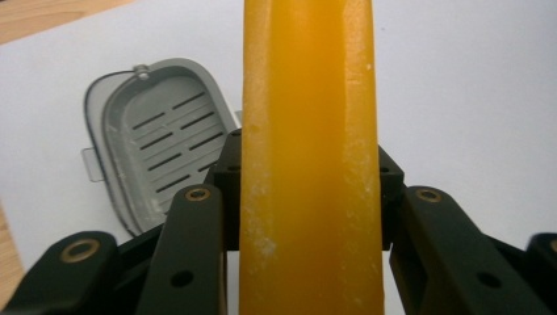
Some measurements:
Now find how far the spot at pixel <44, 288> is from the spot at pixel <262, 192>. (in cm)
Answer: 4.5
What distance is the spot at pixel <26, 218> from the camera at, in cm?
Answer: 20.2
Length of the straight line joining the spot at pixel <71, 158> and the spot at pixel <452, 278>, in cm?
Answer: 25.2
Camera distance of the spot at pixel <452, 278>, in cm?
Answer: 5.1
How far away from the viewer does the spot at pixel <262, 192> sit, in cm?
Answer: 7.2
